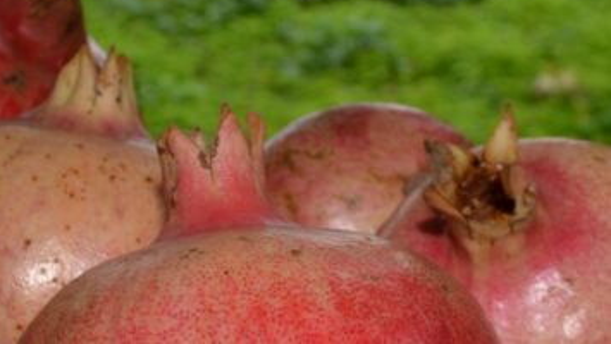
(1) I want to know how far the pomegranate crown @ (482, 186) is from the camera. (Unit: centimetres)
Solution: About 64.3 cm from the camera.
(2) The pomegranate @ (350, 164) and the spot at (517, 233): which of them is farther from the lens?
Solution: The pomegranate @ (350, 164) is further.
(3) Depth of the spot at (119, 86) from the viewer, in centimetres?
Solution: Roughly 70.7 cm.
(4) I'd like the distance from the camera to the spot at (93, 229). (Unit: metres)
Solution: The depth is 0.655 m.
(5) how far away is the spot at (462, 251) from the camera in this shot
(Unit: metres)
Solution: About 0.648 m.
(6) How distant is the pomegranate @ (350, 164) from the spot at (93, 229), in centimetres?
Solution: Estimated: 12.5 cm.
